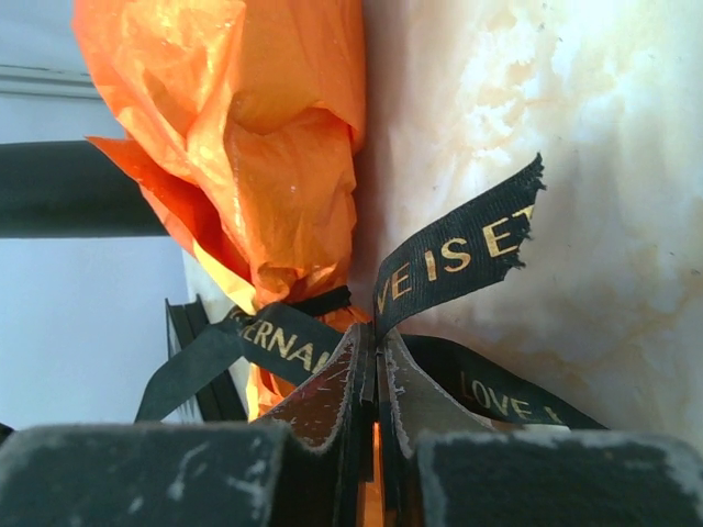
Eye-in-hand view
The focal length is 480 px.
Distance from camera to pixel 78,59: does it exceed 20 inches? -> yes
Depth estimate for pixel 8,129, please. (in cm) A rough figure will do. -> 68
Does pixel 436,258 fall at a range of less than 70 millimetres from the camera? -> no
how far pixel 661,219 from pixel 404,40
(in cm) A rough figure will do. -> 12
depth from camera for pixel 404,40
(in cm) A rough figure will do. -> 19
